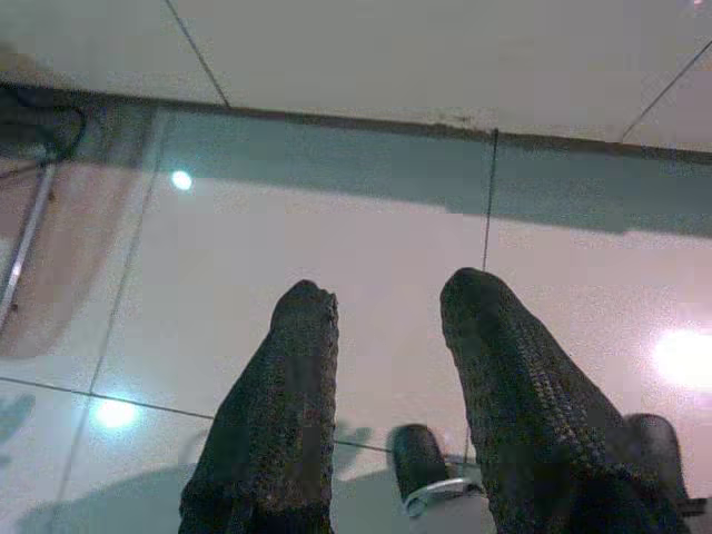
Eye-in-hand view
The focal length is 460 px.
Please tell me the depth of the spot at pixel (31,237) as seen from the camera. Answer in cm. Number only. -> 75.8
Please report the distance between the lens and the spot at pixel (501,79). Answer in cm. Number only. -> 52.9
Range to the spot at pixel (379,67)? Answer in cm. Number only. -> 54.1
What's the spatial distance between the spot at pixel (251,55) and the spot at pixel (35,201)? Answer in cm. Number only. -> 51.2
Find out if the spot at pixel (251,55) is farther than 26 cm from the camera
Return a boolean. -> True
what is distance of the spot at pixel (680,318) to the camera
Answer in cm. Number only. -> 63.0
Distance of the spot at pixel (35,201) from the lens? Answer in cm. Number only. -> 77.8
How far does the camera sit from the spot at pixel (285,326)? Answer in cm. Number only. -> 8.1
